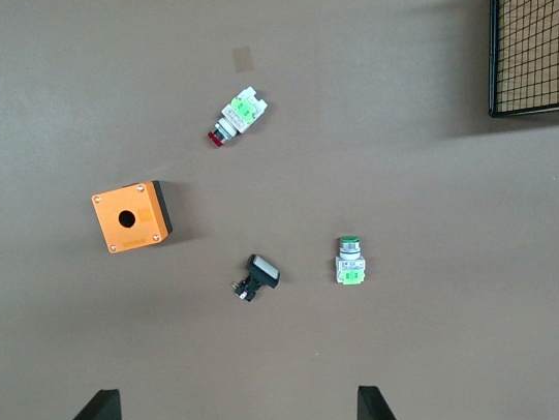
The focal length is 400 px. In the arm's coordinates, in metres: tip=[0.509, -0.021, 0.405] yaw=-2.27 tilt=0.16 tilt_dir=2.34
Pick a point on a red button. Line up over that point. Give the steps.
Red button: pixel (238, 116)
Where the gripper would land: (264, 216)
Error right in the picture ≈ -0.032 m
Error up in the picture ≈ 0.135 m
Picture right, in the arm's axes = (cos(yaw), sin(yaw)) = (cos(-2.27), sin(-2.27)) = (-0.644, -0.765)
Picture up, in the arm's axes = (-sin(yaw), cos(yaw)) = (0.765, -0.644)
Move = error right * picture right + error up * picture up = -0.032 * (-0.644, -0.765) + 0.135 * (0.765, -0.644) = (0.124, -0.062) m
Target = tip + move = (0.509, -0.021) + (0.124, -0.062) = (0.633, -0.083) m
Distance to move = sqrt(0.124^2 + (-0.062)^2) = 0.139 m
Lined up to begin with (within 0.02 m)? 0.139 >= 0.02, so no
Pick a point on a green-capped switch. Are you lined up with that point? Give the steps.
Green-capped switch: pixel (350, 262)
Where the gripper would land: (264, 216)
Error right in the picture ≈ 0.119 m
Error up in the picture ≈ -0.062 m
Picture right, in the arm's axes = (cos(yaw), sin(yaw)) = (cos(-2.27), sin(-2.27)) = (-0.644, -0.765)
Picture up, in the arm's axes = (-sin(yaw), cos(yaw)) = (0.765, -0.644)
Move = error right * picture right + error up * picture up = 0.119 * (-0.644, -0.765) + (-0.062) * (0.765, -0.644) = (-0.124, -0.051) m
Target = tip + move = (0.509, -0.021) + (-0.124, -0.051) = (0.385, -0.072) m
Distance to move = sqrt((-0.124)^2 + (-0.051)^2) = 0.134 m
Lined up (within 0.02 m)? 0.134 >= 0.02, so no
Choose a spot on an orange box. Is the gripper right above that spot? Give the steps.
Orange box: pixel (129, 217)
Where the gripper would land: (264, 216)
Error right in the picture ≈ -0.172 m
Error up in the picture ≈ 0.012 m
Picture right, in the arm's axes = (cos(yaw), sin(yaw)) = (cos(-2.27), sin(-2.27)) = (-0.644, -0.765)
Picture up, in the arm's axes = (-sin(yaw), cos(yaw)) = (0.765, -0.644)
Move = error right * picture right + error up * picture up = -0.172 * (-0.644, -0.765) + 0.012 * (0.765, -0.644) = (0.120, 0.124) m
Target = tip + move = (0.509, -0.021) + (0.120, 0.124) = (0.629, 0.103) m
Distance to move = sqrt(0.120^2 + 0.124^2) = 0.173 m
Lined up (within 0.02 m)? 0.173 >= 0.02, so no
